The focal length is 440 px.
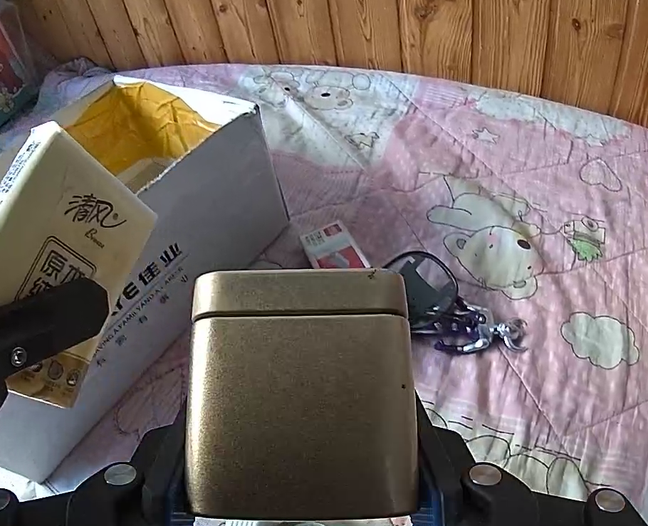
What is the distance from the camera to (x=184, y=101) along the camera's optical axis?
34.2 centimetres

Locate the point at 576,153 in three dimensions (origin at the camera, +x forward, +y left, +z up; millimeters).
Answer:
(398, -267, 117)

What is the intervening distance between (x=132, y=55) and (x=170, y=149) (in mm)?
406

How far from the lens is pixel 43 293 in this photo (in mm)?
104

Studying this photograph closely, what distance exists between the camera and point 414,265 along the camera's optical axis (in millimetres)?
308

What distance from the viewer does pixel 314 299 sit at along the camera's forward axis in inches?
3.50

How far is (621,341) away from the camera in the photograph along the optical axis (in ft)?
0.863

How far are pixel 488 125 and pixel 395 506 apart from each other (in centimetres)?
45.0

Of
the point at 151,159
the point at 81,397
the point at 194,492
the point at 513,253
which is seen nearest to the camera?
the point at 194,492

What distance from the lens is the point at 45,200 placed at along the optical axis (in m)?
0.102

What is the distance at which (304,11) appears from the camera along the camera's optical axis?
51.1cm

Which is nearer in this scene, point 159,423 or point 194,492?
point 194,492

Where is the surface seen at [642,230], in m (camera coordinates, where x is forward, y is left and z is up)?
(0.324, -0.293, 0.032)

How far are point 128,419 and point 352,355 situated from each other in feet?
0.857

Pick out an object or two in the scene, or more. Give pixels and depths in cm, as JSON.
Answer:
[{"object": "keychain", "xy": [473, 333], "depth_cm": 28.0}, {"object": "gold tin", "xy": [299, 393], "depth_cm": 8.0}]

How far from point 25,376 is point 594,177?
46.3 cm

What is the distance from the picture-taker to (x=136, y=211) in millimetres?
131

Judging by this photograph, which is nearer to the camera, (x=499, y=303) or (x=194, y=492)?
(x=194, y=492)
